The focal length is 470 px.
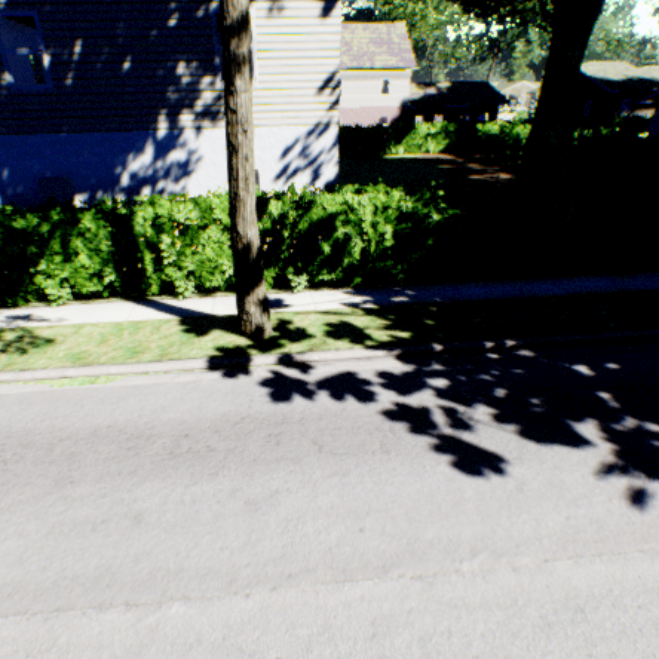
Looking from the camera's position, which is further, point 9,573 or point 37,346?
point 37,346

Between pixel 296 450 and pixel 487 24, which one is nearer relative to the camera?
pixel 296 450

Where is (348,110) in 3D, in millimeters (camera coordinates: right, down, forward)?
(1704, -22701, 51137)

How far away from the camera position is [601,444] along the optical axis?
254 inches

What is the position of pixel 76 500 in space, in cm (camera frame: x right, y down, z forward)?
(-295, 200, 520)

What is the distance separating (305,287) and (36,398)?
6547mm

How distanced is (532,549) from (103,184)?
501 inches

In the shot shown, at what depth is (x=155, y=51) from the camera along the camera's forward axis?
37.9ft

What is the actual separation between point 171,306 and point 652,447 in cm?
888

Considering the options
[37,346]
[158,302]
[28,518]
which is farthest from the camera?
[158,302]

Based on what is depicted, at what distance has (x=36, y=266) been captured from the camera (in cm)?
1014

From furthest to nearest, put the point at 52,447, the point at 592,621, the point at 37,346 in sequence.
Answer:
1. the point at 37,346
2. the point at 52,447
3. the point at 592,621

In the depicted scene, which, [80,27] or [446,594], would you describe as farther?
[80,27]

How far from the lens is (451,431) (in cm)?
664

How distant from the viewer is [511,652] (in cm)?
391

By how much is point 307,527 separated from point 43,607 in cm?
260

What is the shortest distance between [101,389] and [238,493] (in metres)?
3.45

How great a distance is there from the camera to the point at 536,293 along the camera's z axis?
11286mm

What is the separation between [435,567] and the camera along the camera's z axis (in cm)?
462

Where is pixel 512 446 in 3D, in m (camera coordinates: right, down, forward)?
(2.38, 1.54, 6.38)

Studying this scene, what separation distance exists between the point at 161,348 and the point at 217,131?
681 cm

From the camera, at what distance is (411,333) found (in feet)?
30.3

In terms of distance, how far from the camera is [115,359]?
26.5 ft
